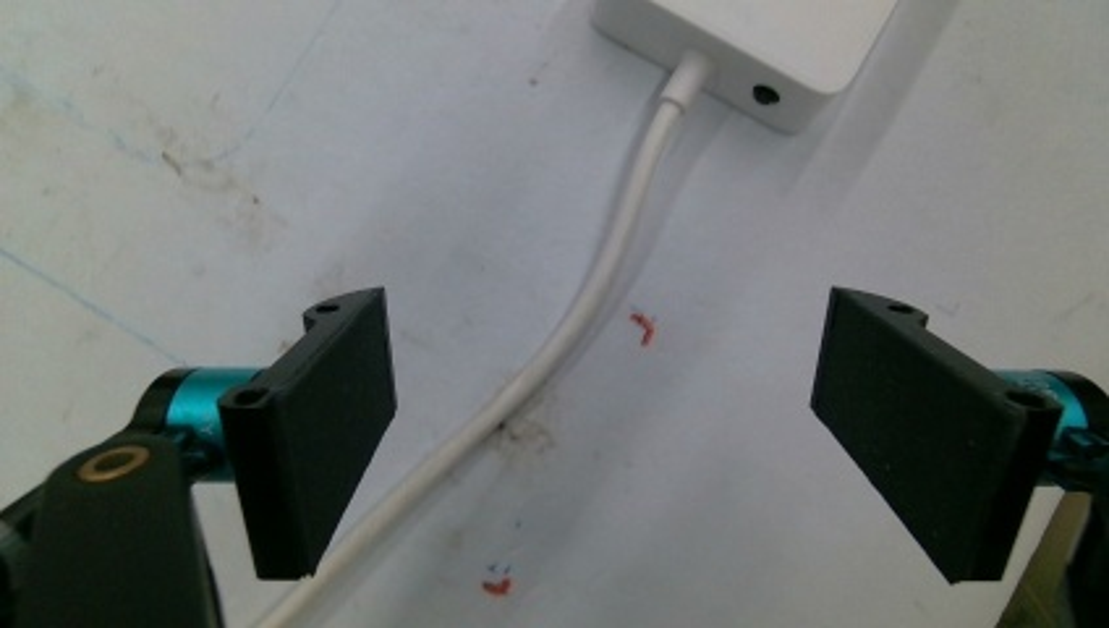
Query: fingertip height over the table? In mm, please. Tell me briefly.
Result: I'd estimate 77 mm.
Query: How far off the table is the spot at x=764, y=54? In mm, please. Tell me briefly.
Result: It's 29 mm up.
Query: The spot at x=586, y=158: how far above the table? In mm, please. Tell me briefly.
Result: Its height is 0 mm.
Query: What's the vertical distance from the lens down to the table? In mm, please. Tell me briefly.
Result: It's 191 mm up.
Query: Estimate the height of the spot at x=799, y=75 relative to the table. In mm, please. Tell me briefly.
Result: It's 29 mm up.
